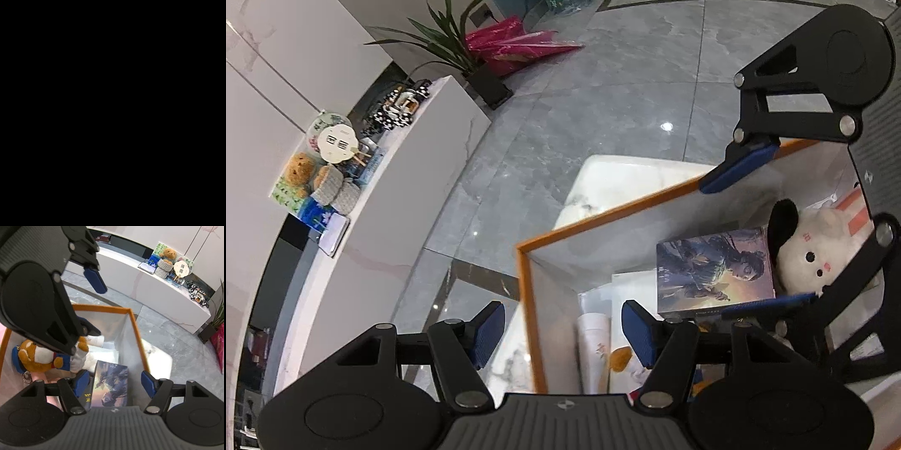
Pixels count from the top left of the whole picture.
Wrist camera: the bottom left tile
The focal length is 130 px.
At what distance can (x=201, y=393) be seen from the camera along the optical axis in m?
0.07

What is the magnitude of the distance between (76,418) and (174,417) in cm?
4.6

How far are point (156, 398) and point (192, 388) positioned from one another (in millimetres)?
32

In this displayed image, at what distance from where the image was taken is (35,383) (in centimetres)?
7.8

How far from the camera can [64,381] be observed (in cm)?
9.0

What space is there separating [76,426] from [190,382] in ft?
0.27

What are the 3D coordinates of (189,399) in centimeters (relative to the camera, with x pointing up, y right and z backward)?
(-3.6, 4.5, -5.9)

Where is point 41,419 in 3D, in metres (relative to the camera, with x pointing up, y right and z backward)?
(-0.038, -0.033, -0.044)

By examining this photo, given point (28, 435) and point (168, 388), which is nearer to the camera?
point (28, 435)

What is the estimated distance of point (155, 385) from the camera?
9.4 centimetres

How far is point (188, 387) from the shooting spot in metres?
0.07

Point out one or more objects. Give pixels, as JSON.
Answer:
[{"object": "brown bear plush", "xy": [36, 357]}, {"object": "illustrated box", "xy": [110, 386]}]

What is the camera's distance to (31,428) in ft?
0.12

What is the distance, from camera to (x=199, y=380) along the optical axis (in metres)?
1.03

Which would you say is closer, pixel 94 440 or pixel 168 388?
pixel 94 440

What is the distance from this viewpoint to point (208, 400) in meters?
0.05

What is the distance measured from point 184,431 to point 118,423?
0.03 m
